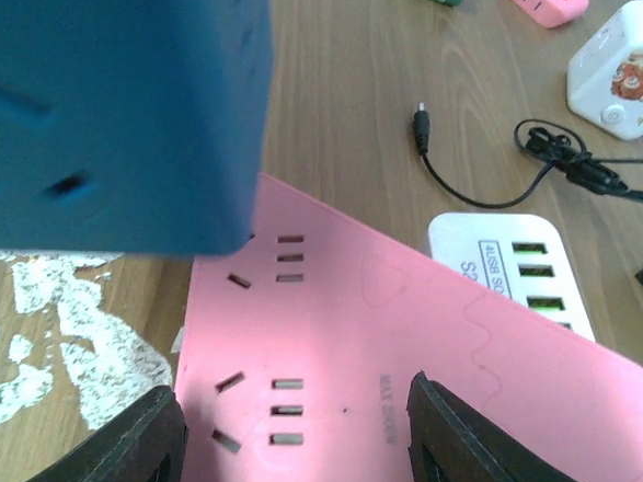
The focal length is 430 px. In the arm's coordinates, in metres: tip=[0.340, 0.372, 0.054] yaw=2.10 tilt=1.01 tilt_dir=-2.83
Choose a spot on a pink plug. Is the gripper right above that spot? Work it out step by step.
Pink plug: pixel (544, 15)
Spot straight below the gripper: (290, 412)
Error right in the image: about 0.230 m
Error up in the image: about 0.326 m
Image right, in the arm's axes = (cos(yaw), sin(yaw)) = (cos(2.10), sin(2.10)) = (-0.505, 0.863)
Image up, in the arm's axes = (-sin(yaw), cos(yaw)) = (-0.863, -0.505)
Move = error right * image right + error up * image up = 0.230 * (-0.505, 0.863) + 0.326 * (-0.863, -0.505) = (-0.397, 0.034) m
New position = tip + move = (0.340, 0.372) + (-0.397, 0.034) = (-0.057, 0.406) m
Distance to move = sqrt((-0.397)^2 + 0.034^2) = 0.398 m
Lined up (within 0.02 m)? 0.398 >= 0.02, so no
